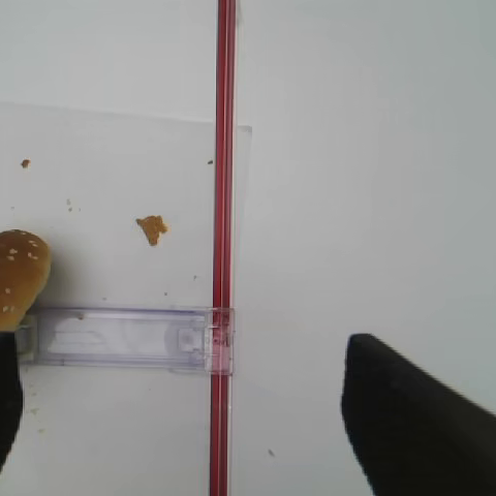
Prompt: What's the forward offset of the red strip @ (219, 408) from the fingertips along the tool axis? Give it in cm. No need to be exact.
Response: 14

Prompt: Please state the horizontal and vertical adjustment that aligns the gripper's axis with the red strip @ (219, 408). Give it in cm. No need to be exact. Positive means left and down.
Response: (-2, 13)

